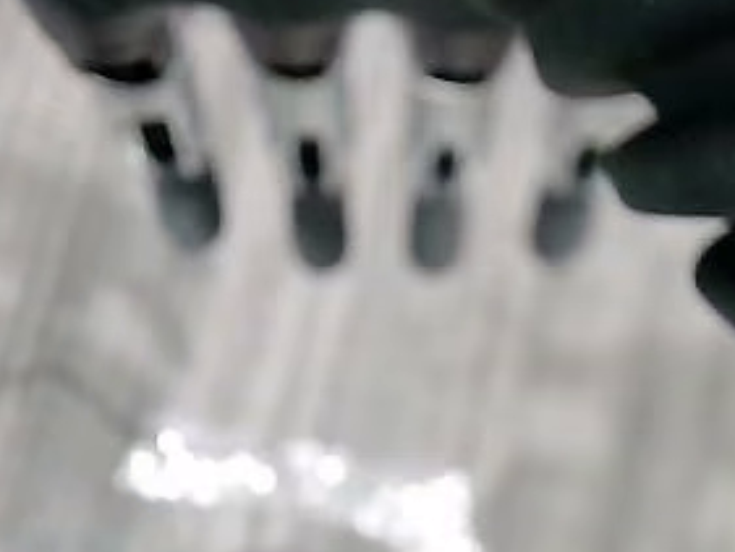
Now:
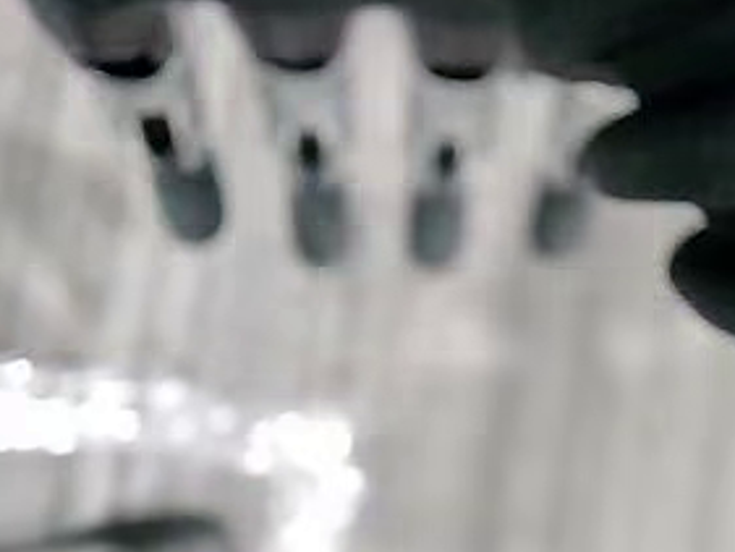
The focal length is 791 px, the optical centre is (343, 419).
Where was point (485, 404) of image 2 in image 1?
[605, 485]
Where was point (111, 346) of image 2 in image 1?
[253, 407]
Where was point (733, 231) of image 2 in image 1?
on the gripper
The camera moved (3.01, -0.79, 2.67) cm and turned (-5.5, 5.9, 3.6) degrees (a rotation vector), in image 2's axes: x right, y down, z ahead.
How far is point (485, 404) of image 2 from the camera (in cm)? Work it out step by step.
In image 1: (605, 485)
Lens distortion: small
Without the rotation = (605, 485) rotated by (5.5, -5.9, -3.6) degrees = (518, 395)
Parallax in x = 518 - 485 = 33 px
Pixels from centre = 518 - 343 = 175 px
Depth = (focal length * move right - pixels from centre * move ahead) / parallax = (791 * 3.01 - 175 * 2.67) / 33 = (2380.91 - 467.25) / 33 = 1913.66 / 33 = 58.0 cm
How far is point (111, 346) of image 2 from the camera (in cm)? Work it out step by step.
In image 1: (253, 407)
Lens distortion: small
Without the rotation = (253, 407) rotated by (5.5, -5.9, -3.6) degrees = (165, 338)
Parallax in x = 165 - 111 = 54 px
Pixels from centre = 165 - 343 = -178 px
Depth = (focal length * move right - pixels from centre * move ahead) / parallax = (791 * 3.01 - (-178) * 2.67) / 54 = (2380.91 - (-475.26)) / 54 = 2856.17 / 54 = 52.9 cm
